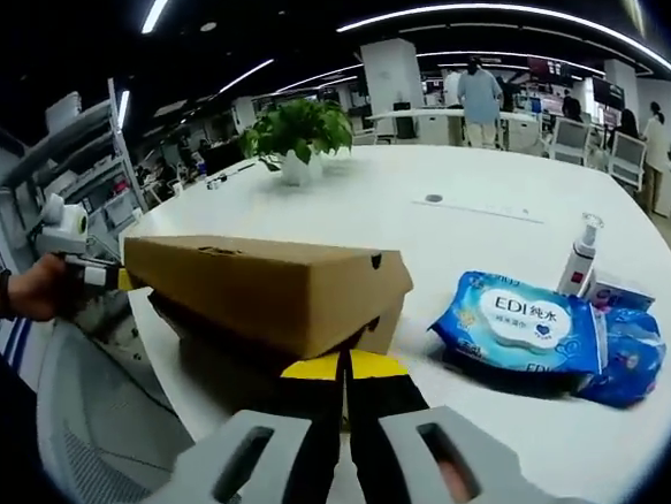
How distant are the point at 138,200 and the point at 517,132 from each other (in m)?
3.861

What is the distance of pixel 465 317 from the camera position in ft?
0.675

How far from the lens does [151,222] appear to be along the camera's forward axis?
0.986 meters

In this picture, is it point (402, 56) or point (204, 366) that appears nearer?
point (204, 366)

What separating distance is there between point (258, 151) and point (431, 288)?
2.097ft

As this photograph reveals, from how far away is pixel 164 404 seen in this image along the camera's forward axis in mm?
211

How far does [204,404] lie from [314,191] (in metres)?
0.609

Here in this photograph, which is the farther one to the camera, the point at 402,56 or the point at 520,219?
the point at 402,56

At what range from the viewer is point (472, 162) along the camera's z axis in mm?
676

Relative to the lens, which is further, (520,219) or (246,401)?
(520,219)

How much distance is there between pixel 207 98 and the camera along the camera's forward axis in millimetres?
4497

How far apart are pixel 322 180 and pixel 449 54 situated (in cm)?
601.7

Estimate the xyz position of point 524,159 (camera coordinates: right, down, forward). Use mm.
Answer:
(700, -342, 652)

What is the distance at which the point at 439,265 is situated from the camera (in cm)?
33.0

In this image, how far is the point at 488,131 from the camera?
2.009 meters

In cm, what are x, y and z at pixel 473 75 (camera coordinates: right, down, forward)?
(139.5, -180.2, 168.4)

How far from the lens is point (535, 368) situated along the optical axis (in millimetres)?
136
